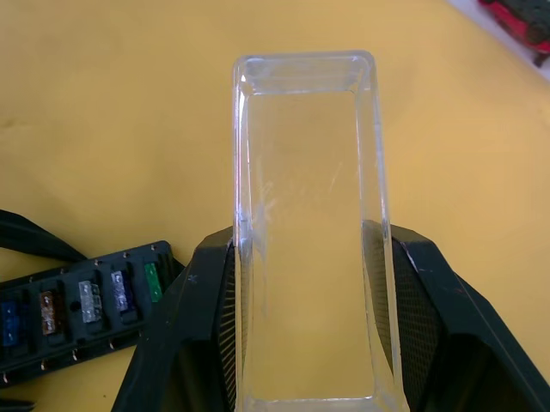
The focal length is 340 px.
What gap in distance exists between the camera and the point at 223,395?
0.065 m

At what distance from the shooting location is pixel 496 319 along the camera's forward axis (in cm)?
6.1

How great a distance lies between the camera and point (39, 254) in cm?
17.5

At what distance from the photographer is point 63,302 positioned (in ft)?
0.506

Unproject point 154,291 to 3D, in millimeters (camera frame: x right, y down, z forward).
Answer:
(-56, 41, 157)

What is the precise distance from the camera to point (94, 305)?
153 millimetres

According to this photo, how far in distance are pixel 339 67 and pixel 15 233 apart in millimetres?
174

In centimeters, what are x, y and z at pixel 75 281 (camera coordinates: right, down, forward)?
(-9.4, 3.7, 15.8)

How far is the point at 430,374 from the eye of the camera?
6.3cm

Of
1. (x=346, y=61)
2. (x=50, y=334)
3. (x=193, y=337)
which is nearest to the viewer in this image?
(x=193, y=337)

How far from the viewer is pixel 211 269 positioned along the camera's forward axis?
6.9 cm

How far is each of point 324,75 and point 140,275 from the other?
12.3 centimetres

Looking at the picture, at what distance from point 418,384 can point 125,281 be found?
0.439 ft

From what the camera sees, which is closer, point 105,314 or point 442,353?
point 442,353

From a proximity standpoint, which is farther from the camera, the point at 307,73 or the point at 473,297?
the point at 307,73

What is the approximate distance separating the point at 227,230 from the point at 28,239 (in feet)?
0.458

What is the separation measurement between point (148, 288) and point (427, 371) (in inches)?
5.14

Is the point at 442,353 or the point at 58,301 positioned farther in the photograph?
the point at 58,301

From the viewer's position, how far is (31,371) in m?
0.151

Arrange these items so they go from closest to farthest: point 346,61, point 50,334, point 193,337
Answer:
point 193,337
point 346,61
point 50,334

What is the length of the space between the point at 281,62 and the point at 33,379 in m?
0.195

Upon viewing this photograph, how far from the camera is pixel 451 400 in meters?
0.063

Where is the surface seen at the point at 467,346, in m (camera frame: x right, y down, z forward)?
(0.034, 0.025, 0.059)
